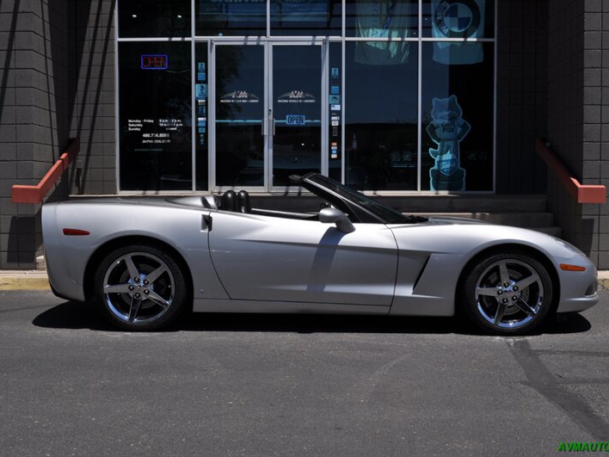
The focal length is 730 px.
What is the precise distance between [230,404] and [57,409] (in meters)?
0.99

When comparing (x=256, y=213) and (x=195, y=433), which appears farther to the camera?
(x=256, y=213)

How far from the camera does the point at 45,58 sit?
9.62 m

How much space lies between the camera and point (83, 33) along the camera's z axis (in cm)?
1190

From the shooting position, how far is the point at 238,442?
371 cm

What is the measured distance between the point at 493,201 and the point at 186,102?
17.0ft

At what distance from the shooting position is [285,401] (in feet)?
14.3

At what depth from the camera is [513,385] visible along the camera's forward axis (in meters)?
4.69

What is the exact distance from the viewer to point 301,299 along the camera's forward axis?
5898 mm

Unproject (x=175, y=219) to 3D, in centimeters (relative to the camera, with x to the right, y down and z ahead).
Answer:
(-105, -8, 597)

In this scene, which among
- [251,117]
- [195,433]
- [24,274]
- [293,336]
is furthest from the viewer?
[251,117]

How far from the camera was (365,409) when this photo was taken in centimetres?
422

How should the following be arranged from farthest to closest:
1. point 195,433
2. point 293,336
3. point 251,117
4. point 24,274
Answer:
1. point 251,117
2. point 24,274
3. point 293,336
4. point 195,433

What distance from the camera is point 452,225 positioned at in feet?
19.9

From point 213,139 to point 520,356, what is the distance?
25.2 feet

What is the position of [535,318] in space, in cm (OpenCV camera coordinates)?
(187, 72, 592)

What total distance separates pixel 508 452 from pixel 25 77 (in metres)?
7.72

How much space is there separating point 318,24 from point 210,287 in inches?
294

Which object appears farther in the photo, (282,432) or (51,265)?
(51,265)

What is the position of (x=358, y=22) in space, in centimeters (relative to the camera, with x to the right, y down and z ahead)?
(90, -345, 1227)

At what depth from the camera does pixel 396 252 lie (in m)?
5.87

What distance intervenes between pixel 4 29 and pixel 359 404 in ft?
23.5

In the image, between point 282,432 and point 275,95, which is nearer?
point 282,432
